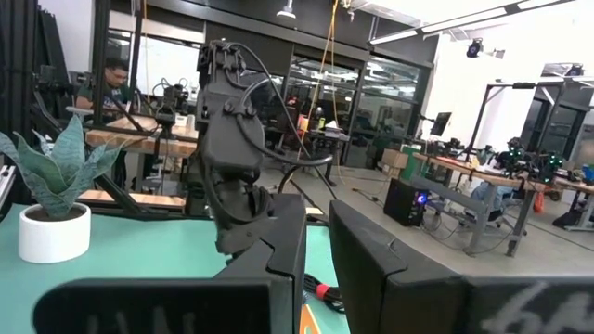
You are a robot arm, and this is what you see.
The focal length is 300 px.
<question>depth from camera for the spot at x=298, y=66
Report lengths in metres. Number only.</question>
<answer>4.65</answer>
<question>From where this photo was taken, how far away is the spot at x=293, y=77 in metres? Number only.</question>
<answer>4.67</answer>
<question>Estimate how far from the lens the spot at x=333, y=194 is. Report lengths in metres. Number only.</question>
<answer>3.89</answer>
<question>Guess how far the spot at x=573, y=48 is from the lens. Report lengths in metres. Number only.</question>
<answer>4.32</answer>
